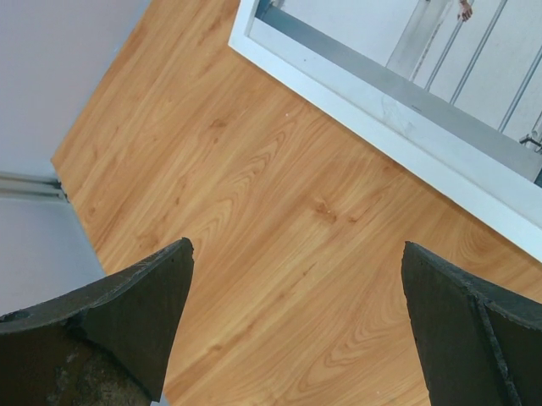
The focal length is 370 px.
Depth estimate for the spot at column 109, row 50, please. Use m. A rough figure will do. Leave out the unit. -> 0.57
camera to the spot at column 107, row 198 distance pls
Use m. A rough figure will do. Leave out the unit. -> 0.57
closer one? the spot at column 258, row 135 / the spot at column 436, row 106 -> spot at column 436, row 106
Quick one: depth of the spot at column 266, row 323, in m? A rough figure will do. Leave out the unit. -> 0.40
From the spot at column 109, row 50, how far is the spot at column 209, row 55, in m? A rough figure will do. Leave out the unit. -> 0.20
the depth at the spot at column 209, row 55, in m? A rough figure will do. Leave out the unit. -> 0.48
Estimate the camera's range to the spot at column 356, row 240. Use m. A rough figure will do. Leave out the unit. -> 0.35
